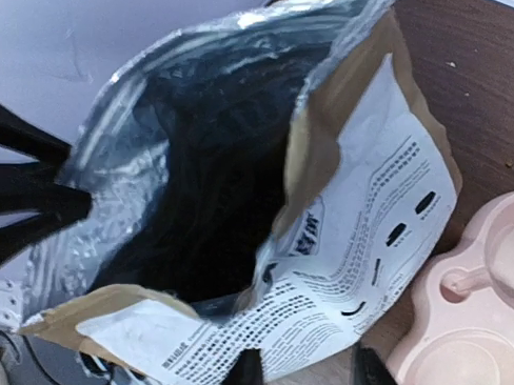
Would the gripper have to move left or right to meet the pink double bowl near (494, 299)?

Right

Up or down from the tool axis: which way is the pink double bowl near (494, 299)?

Down

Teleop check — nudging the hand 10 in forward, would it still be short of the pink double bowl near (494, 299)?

No

